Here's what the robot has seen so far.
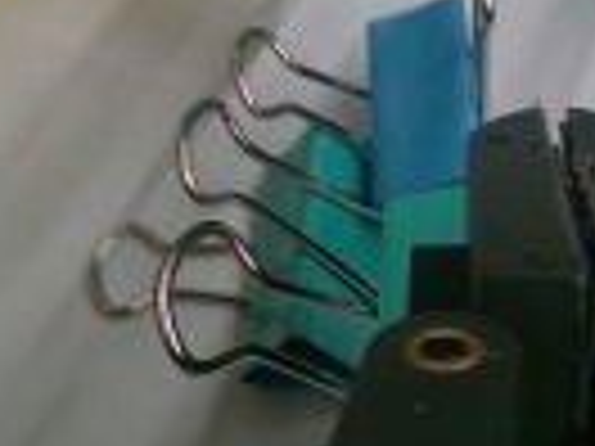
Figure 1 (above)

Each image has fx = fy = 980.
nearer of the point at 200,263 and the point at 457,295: point at 457,295
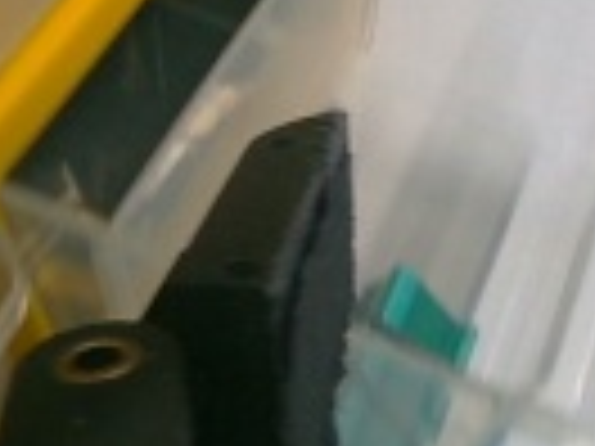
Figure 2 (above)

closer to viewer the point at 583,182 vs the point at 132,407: point at 132,407
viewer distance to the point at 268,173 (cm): 9
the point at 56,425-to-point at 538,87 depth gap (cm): 19
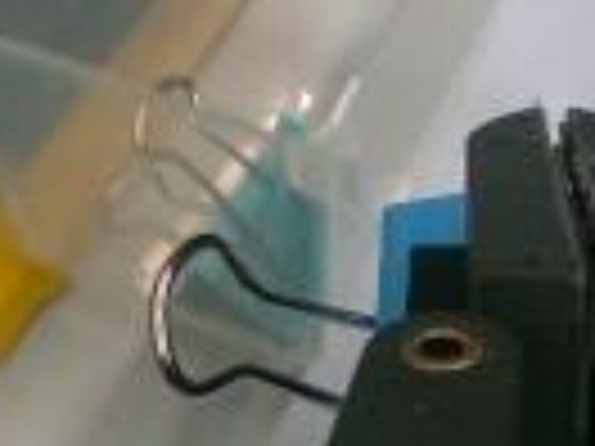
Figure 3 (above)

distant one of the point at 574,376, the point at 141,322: point at 141,322
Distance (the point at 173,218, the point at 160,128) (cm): 3
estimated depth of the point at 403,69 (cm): 15
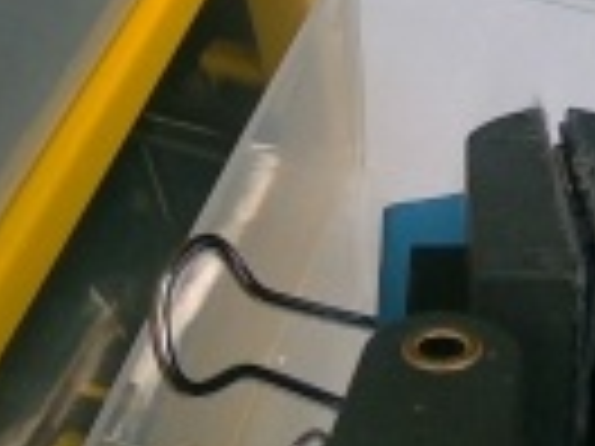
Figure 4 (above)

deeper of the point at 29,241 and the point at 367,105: point at 367,105
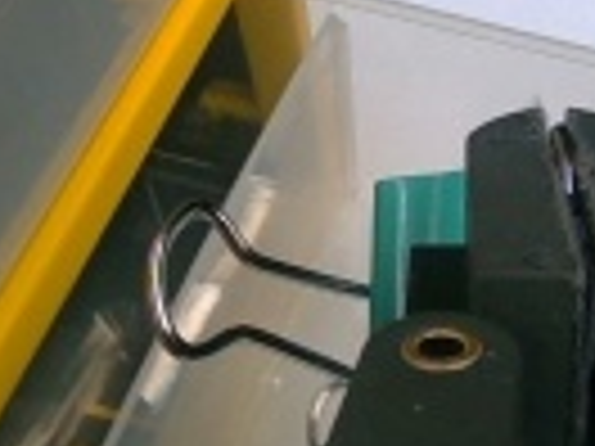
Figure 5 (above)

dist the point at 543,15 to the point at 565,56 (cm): 15
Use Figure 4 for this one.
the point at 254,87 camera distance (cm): 26
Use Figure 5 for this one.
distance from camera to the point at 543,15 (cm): 34
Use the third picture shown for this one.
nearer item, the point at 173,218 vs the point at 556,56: point at 173,218
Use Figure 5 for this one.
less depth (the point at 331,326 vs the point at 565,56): point at 565,56
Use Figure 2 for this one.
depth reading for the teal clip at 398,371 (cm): 15
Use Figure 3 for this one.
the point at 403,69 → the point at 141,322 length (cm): 12
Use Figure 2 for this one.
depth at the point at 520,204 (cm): 28
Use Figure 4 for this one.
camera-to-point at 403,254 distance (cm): 10
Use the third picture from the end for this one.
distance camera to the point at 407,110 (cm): 15
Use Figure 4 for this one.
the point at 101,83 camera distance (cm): 16
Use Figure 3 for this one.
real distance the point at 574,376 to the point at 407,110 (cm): 7
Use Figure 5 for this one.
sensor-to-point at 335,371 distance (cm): 27
